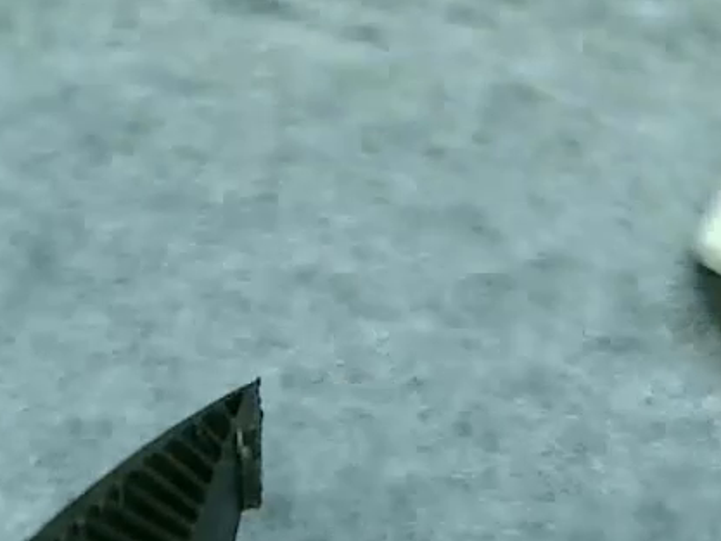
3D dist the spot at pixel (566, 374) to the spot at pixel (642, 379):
1.3 centimeters
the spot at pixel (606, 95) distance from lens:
12.8 centimeters
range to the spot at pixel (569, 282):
13.3 centimeters
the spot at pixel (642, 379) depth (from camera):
13.6 centimeters
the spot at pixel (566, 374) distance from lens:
13.6 centimeters
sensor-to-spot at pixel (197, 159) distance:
12.8 centimeters
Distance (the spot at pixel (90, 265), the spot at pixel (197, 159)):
2.6 centimeters
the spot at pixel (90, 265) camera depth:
13.0 centimeters
